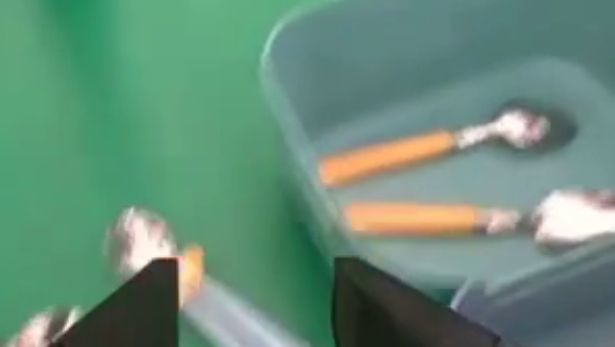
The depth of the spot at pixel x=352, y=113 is 48.4 cm.
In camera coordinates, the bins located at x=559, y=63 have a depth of 52.8 cm.
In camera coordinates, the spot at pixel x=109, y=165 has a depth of 47.2 cm.
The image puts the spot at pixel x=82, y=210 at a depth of 45.1 cm.
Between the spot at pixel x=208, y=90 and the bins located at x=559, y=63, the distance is 25.8 cm.
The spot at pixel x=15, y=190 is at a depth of 45.7 cm.
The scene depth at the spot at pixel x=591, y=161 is 48.9 cm.
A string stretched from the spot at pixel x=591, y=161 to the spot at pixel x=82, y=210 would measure 34.7 cm.
